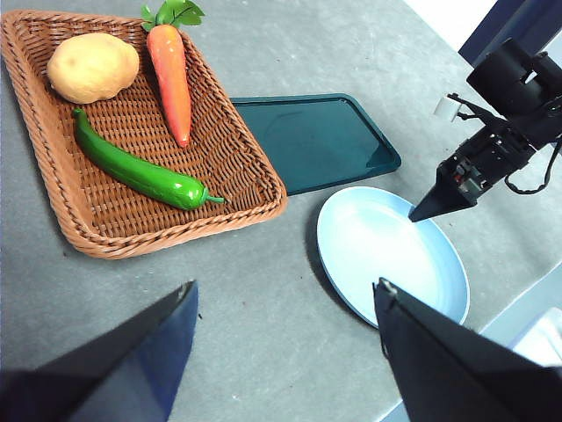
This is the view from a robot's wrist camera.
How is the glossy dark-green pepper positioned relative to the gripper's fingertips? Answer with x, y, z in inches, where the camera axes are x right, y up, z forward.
-5.2, 2.4, 9.0
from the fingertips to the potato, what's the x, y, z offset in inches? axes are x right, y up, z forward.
-7.3, 6.5, 9.9
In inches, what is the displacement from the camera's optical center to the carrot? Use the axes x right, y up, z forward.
-4.9, 5.9, 17.1
